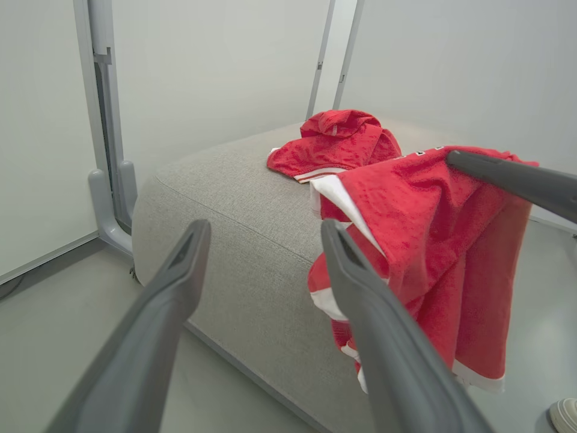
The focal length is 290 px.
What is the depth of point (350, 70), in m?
1.400
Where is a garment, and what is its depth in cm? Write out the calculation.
Pixel: (345, 142)
Edge pixels: (267, 160), (382, 128)
Span in pixels = √((382 - 267)² + (160 - 128)²) = 119 px
Actual span ≈ 18.6 cm
Distance = focal length · actual span / span in pixels = 290 · 18.6 / 119 = 45.3 cm
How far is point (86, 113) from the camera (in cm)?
61.6
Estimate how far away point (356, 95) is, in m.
1.431
